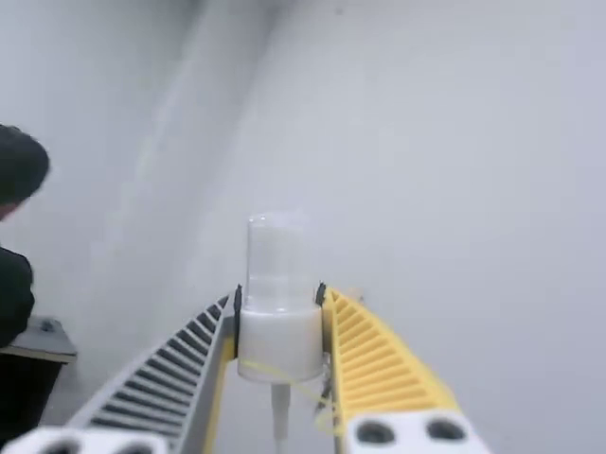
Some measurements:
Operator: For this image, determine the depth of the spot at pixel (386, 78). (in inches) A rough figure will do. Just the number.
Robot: 40
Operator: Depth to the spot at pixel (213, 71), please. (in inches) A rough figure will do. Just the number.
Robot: 63
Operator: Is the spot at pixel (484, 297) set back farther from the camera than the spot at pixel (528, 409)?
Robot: yes
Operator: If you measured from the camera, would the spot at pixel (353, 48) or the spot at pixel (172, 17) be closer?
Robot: spot at pixel (353, 48)
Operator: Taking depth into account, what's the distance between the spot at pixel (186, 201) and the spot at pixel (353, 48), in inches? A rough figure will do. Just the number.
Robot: 30
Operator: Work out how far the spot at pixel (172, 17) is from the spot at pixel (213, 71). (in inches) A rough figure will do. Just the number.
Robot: 10
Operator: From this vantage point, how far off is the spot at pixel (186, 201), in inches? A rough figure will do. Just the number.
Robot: 61
